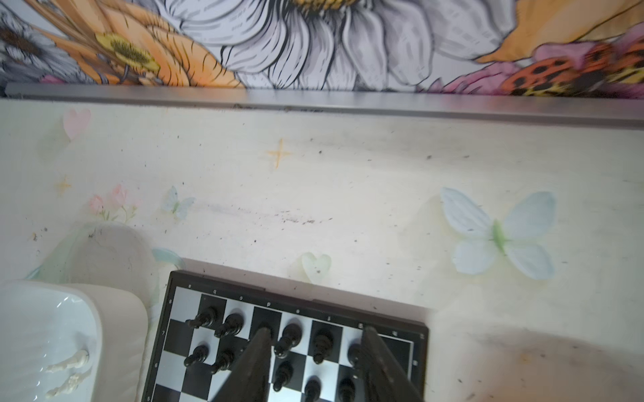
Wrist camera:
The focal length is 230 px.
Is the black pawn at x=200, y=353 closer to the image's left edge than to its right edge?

yes

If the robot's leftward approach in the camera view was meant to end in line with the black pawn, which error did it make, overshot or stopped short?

stopped short

